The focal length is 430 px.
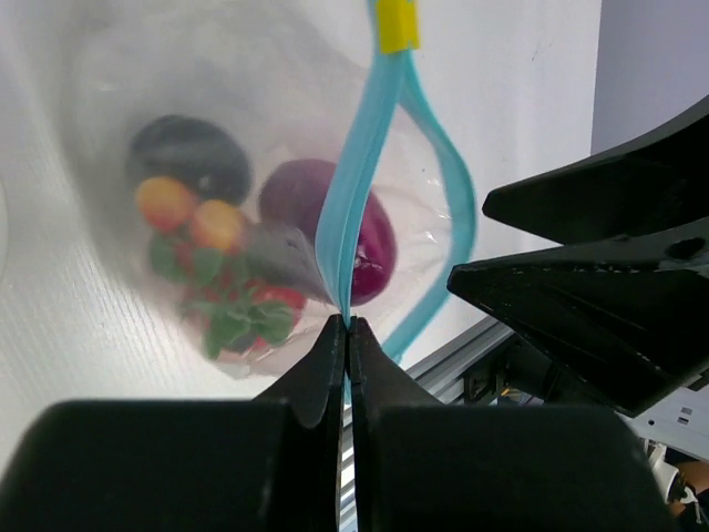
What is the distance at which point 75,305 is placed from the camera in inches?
9.52

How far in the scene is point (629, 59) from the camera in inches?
25.07

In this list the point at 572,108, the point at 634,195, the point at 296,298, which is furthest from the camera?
the point at 572,108

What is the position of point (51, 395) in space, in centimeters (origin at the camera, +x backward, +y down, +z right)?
(-24.3, 7.1, -17.3)

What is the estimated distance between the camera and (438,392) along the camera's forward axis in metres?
0.503

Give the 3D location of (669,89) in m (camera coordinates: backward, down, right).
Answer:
(-0.615, -0.260, 0.451)

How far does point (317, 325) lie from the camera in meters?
0.331

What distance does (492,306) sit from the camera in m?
0.173

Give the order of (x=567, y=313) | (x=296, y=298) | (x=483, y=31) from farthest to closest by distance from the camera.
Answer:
1. (x=483, y=31)
2. (x=296, y=298)
3. (x=567, y=313)

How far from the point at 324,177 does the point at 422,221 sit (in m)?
0.126

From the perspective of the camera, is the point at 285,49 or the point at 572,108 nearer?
the point at 285,49

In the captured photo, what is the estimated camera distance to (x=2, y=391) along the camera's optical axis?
8.95 inches

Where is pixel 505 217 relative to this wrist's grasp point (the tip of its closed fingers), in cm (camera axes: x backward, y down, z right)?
(-7.5, -4.6, 8.0)

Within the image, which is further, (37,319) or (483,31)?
(483,31)

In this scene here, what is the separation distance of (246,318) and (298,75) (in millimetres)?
175

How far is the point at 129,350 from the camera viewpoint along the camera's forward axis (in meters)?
0.266

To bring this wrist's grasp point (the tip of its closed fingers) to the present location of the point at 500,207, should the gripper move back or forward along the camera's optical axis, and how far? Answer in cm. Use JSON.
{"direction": "forward", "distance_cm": 7.3}

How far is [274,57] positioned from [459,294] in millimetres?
213

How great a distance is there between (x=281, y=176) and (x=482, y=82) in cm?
25.8

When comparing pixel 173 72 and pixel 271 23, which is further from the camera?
pixel 271 23

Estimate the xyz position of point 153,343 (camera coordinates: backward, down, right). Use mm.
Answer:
(-275, 47, -130)

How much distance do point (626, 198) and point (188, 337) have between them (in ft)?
0.872

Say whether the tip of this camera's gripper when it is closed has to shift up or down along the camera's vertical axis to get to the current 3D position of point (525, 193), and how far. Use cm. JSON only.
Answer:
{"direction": "up", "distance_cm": 5.7}

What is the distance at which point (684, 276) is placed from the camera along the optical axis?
0.131 meters

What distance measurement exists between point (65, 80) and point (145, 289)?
0.120 meters

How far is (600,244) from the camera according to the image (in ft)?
0.485

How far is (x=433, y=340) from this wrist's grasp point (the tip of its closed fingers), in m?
0.347
